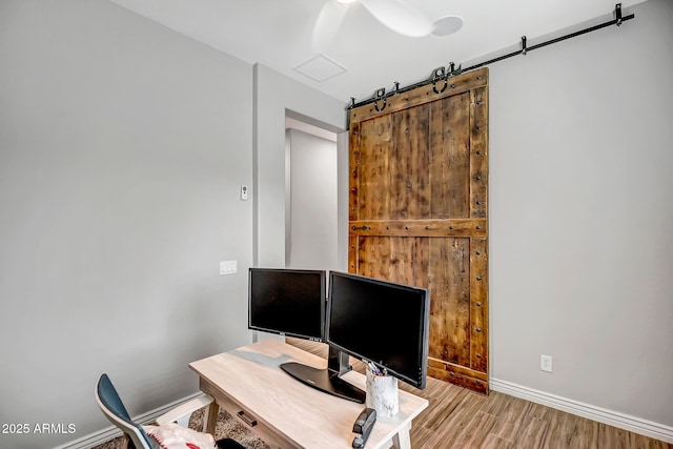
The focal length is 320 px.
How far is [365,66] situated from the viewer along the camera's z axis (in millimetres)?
2760

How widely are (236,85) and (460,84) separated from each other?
186 cm

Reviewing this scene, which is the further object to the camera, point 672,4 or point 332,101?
point 332,101

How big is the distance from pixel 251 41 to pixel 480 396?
3209mm

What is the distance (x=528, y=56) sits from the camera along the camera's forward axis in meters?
2.42

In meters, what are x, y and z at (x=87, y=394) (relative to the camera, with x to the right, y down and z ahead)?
(-1.45, 0.99, 1.88)

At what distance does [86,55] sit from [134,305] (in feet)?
5.03

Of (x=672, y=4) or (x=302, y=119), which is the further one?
(x=302, y=119)

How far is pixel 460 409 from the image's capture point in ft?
7.57

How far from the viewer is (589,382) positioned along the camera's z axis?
216 cm

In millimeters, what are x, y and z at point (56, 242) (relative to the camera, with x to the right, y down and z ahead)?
(-1547, 99, 1779)

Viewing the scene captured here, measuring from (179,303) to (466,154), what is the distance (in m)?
2.50

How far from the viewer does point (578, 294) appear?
2211 millimetres

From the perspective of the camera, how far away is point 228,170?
2578mm

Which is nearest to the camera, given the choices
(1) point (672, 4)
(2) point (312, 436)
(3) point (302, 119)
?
(2) point (312, 436)

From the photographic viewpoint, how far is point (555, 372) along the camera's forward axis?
2.29 m

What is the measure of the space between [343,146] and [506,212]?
183 cm

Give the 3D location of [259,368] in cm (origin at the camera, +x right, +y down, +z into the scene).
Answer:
(-38, 71, 159)

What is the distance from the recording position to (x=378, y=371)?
1.23 meters

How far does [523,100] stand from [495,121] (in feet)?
0.75

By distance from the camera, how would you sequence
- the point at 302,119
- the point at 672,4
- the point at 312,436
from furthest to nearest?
the point at 302,119
the point at 672,4
the point at 312,436

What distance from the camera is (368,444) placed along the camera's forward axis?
1038 mm
